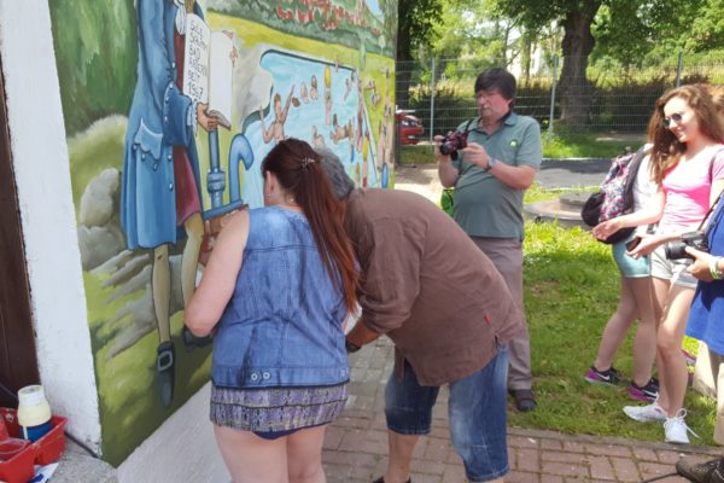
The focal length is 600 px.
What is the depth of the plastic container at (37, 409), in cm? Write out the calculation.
Opposite edges: (27, 385), (40, 438)
Physical size: about 15.9 cm
Size in pixels = sqrt((40 - 27)^2 + (438 - 385)^2) = 55 px
Depth = focal length * physical size / size in pixels = 600 * 15.9 / 55 = 173.5 cm
